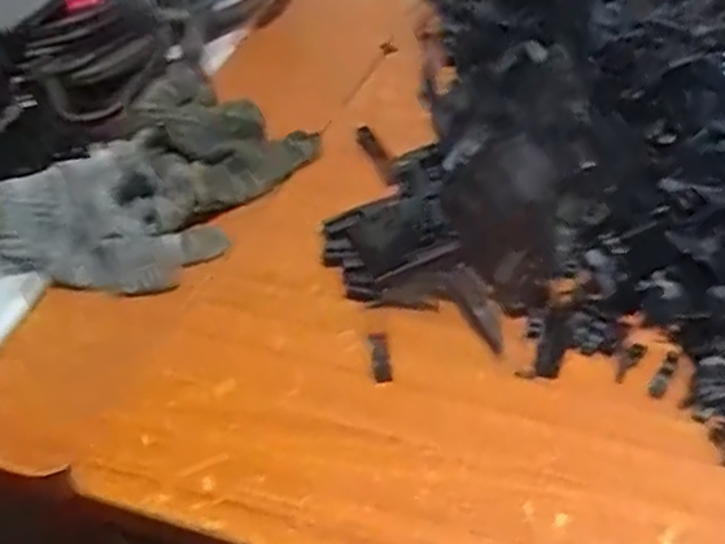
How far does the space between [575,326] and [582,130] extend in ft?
0.589

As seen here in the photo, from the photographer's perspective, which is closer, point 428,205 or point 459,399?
point 459,399

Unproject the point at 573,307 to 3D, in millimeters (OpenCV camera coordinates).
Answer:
(141, 24, 537)

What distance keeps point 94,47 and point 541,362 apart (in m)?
0.483

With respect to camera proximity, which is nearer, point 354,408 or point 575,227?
point 354,408

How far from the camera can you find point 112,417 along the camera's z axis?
20.51 inches

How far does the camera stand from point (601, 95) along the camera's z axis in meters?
0.639

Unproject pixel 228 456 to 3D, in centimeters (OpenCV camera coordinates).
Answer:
(-7.6, 10.7, 49.4)

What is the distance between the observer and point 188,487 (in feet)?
1.583

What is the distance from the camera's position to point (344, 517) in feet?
1.512

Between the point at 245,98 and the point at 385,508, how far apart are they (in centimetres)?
41.2

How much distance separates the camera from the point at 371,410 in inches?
19.86

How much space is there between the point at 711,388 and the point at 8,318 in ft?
1.497

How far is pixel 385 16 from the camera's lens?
0.836 m

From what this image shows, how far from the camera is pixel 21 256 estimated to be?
0.604 m

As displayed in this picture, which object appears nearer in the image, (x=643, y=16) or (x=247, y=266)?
(x=247, y=266)

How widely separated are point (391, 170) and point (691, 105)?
9.51 inches

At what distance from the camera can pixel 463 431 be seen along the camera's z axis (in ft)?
1.591

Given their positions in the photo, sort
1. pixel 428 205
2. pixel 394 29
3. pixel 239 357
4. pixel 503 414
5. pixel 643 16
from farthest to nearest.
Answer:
pixel 394 29 > pixel 643 16 > pixel 428 205 > pixel 239 357 > pixel 503 414

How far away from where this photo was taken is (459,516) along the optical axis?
0.450 metres

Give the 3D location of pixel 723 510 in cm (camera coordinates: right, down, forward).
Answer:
(19.7, 13.1, 43.4)

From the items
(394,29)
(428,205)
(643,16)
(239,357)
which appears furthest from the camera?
(394,29)

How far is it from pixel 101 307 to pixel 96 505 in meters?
0.154
